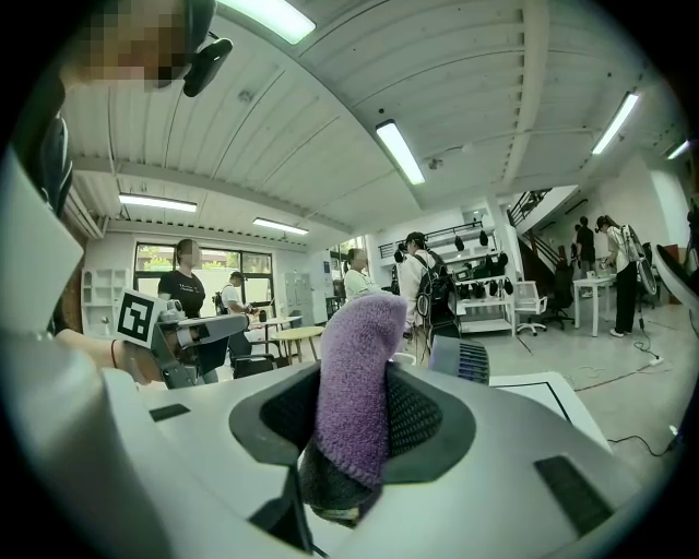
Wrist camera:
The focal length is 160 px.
Input: What depth does the camera see the spot at 446,147 at?
Output: 5.8 feet
Input: I'm trying to figure out if the spot at 487,331 or the spot at 473,187 is closer to the camera. Which?
Output: the spot at 487,331
Input: Need depth of the spot at 348,216 from the camera.
Output: 12.5 feet
